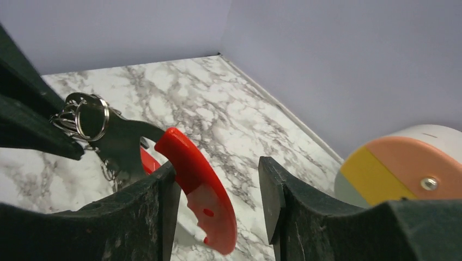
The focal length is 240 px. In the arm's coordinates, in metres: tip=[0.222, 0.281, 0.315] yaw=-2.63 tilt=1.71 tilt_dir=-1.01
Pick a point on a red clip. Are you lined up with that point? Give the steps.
Red clip: at (209, 202)
Where the gripper would land if lowered vertically: below the image
Gap right in the image ≈ -0.006 m
Gap up in the image ≈ -0.032 m (measured in the arm's xy plane; from this camera angle, the point appears above the landing spot)
Image right, in the arm's axes = (cos(yaw), sin(yaw)) = (cos(-2.63), sin(-2.63)) = (-0.872, -0.490)
Image up, in the arm's axes = (-sin(yaw), cos(yaw)) = (0.490, -0.872)
Move = gap right × image right + gap up × image up = -0.006 × (-0.872, -0.490) + (-0.032) × (0.490, -0.872) = (-0.010, 0.031) m
New position = tip + move = (0.222, 0.281) + (-0.010, 0.031) = (0.212, 0.312) m
Length of the move = √((-0.010)² + 0.031²) = 0.033 m
Lined up (within 0.02 m)? 0.033 ≥ 0.02, so no
